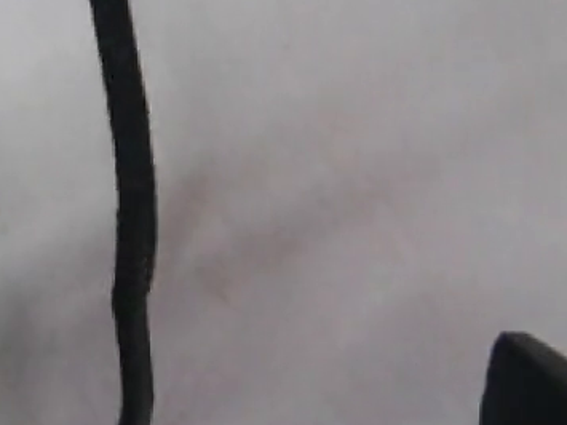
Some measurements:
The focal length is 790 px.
The spot at pixel x=401, y=26 — depth? Measure in centimetres.

16.4 centimetres

The spot at pixel x=147, y=85 — depth? Measure in centimetres.

15.7 centimetres

The spot at pixel x=149, y=131 — depth? Measure in centimetres.

15.9 centimetres

The spot at pixel x=478, y=339 — depth? Measure in centimetres.

18.9 centimetres

The spot at pixel x=337, y=48 — depth? Measure in centimetres.

16.3 centimetres

The spot at pixel x=174, y=352 — depth? Measure in centimetres.

17.4 centimetres

